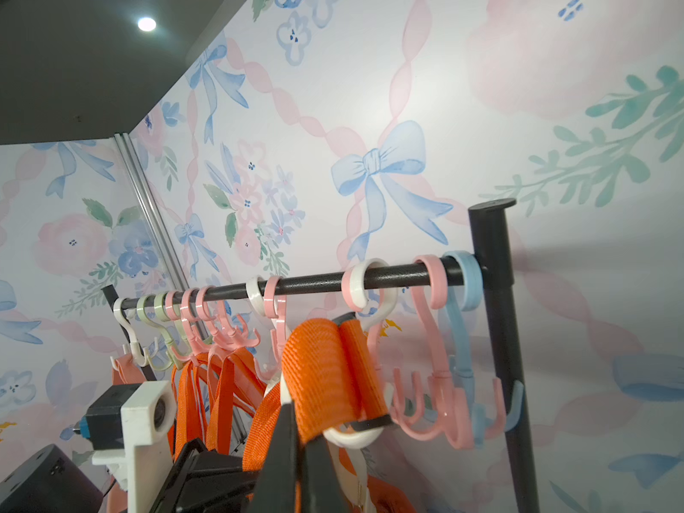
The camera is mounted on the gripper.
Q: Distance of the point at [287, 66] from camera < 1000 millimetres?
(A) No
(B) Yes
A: (B) Yes
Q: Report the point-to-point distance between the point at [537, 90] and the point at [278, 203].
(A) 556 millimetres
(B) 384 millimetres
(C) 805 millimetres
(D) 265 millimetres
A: (B) 384 millimetres
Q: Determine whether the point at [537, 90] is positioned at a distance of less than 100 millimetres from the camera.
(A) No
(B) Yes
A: (A) No
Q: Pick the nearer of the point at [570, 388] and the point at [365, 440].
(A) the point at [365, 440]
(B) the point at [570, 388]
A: (A) the point at [365, 440]
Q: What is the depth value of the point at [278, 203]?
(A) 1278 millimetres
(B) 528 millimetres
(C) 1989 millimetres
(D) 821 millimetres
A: (B) 528 millimetres
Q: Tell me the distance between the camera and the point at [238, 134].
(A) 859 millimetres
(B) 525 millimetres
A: (B) 525 millimetres
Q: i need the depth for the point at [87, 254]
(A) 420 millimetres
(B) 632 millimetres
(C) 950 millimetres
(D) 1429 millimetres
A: (B) 632 millimetres
